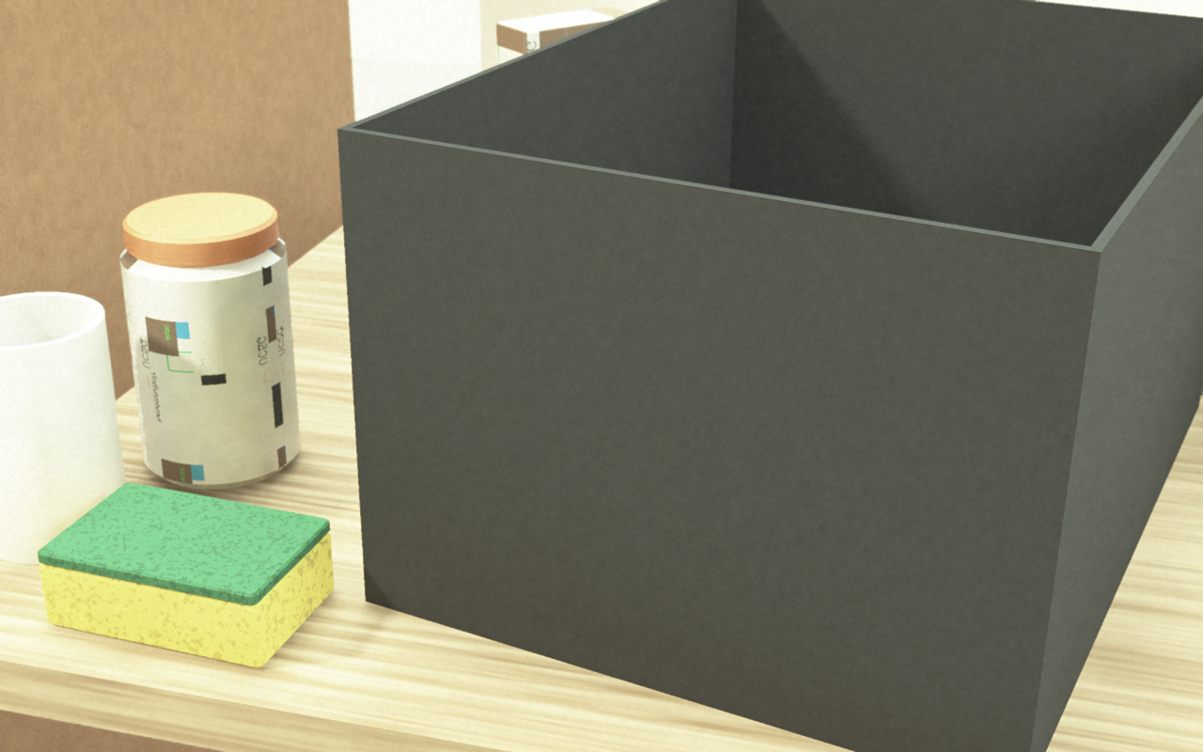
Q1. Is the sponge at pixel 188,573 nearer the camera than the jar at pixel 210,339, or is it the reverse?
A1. the sponge

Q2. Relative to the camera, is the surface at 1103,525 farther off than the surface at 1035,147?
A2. nope

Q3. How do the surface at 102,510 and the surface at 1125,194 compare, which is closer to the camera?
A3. the surface at 102,510

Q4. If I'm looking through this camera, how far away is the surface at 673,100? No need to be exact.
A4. 92 cm

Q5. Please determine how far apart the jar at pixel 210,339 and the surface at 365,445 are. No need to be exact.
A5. 14 cm

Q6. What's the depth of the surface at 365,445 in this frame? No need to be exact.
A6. 71 cm

